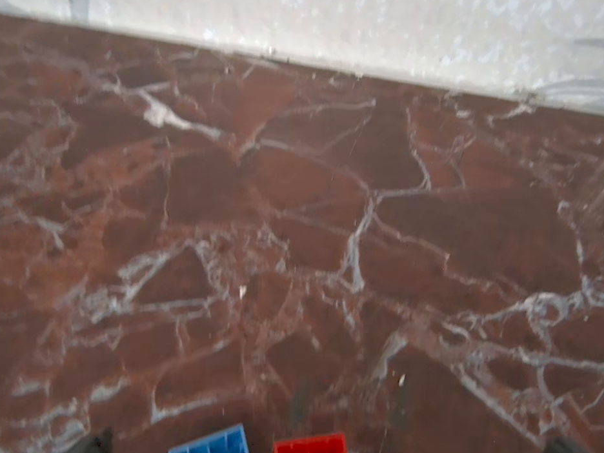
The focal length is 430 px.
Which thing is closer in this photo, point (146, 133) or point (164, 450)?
point (164, 450)

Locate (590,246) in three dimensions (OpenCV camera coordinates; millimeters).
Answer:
(213, 14, 313)

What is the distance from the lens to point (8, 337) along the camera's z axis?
234 mm

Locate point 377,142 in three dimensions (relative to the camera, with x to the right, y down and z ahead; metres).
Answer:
(0.063, -0.065, 0.357)

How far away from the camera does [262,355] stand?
24.1 centimetres

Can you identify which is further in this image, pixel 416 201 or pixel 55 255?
pixel 416 201

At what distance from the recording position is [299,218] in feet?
0.985

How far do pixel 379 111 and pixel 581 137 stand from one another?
0.191 m

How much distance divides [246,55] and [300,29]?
0.067 metres

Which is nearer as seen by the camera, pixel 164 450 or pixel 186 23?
pixel 164 450

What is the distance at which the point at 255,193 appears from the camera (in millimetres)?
310

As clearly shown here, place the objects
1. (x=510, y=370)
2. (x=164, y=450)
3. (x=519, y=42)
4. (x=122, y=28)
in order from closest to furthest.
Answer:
(x=164, y=450), (x=510, y=370), (x=519, y=42), (x=122, y=28)

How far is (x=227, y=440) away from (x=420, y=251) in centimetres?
16.6

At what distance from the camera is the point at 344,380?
0.238m

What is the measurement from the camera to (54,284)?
0.255 metres

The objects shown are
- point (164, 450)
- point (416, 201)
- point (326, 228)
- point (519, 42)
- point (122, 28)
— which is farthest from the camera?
point (122, 28)

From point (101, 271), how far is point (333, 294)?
0.450ft

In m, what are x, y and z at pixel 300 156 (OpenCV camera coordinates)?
(-0.001, -0.051, 0.338)

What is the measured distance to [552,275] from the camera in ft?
0.965

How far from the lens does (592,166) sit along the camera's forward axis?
36.9cm

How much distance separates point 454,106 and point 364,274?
0.207 m

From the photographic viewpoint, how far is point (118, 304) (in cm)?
25.1

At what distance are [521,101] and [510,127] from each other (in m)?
0.048
